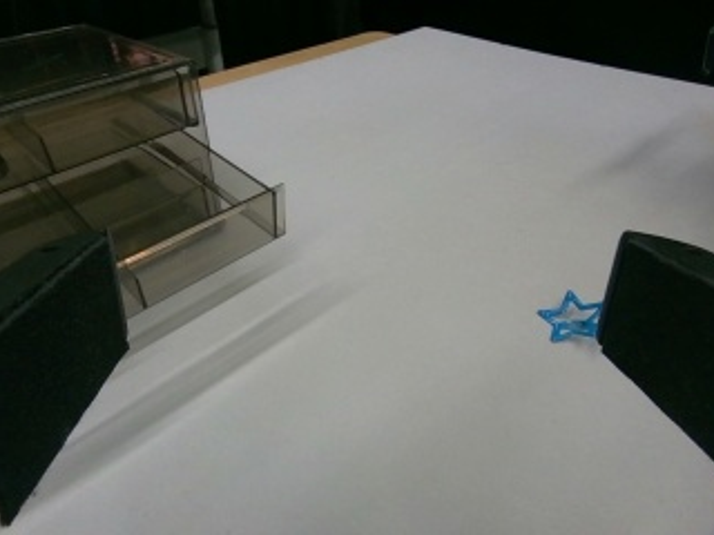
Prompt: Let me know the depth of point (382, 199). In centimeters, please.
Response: 34.0

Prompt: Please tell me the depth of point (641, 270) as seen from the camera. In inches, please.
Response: 3.3

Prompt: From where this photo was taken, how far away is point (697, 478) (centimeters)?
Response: 18.9

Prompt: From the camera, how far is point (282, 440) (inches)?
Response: 7.7

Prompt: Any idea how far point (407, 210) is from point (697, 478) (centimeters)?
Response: 20.6

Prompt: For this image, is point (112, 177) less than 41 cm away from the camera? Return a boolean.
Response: true

